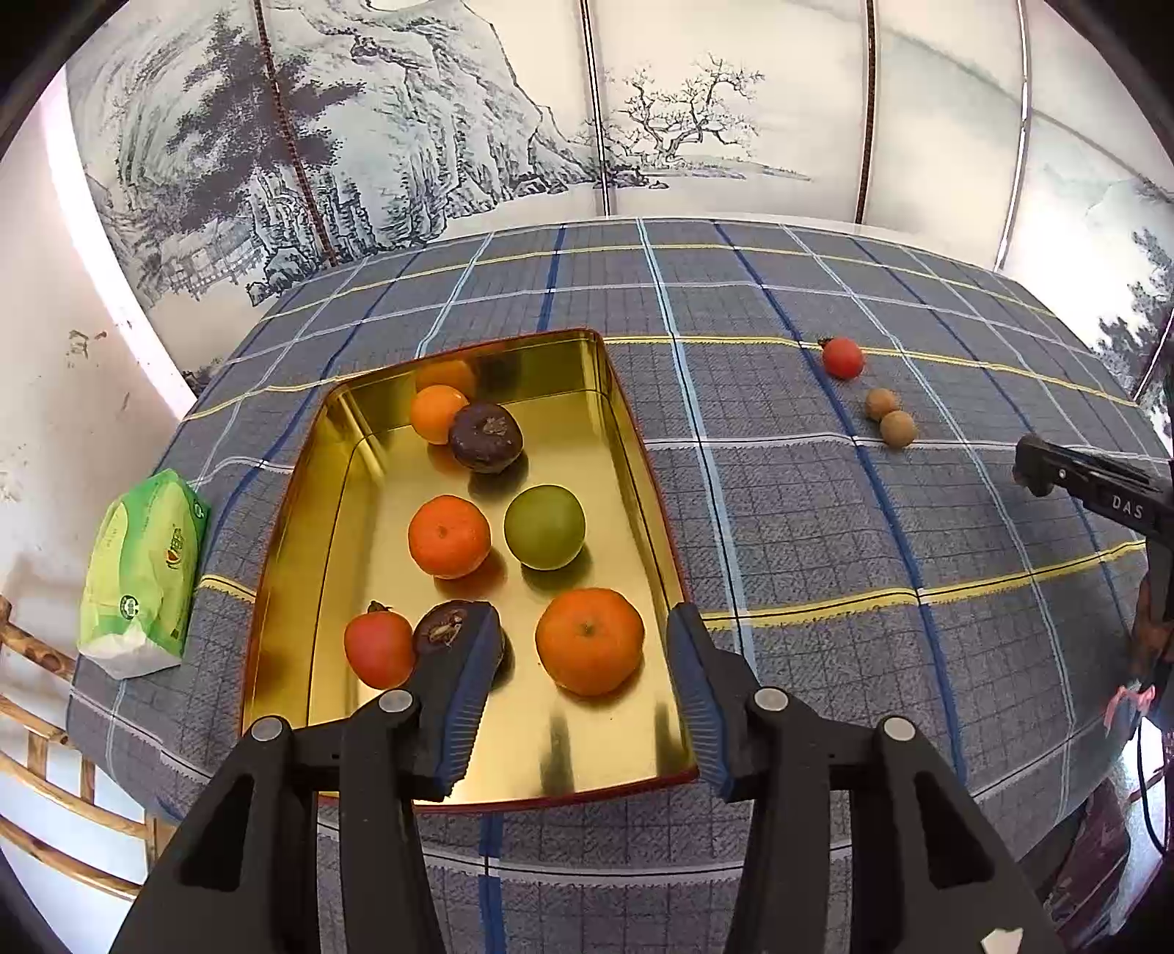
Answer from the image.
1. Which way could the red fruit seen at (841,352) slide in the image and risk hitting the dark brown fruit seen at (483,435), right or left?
left
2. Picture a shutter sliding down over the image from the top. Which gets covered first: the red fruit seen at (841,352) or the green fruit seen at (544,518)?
the red fruit
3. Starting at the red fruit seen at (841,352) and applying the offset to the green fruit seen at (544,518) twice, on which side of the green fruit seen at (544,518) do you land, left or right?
left
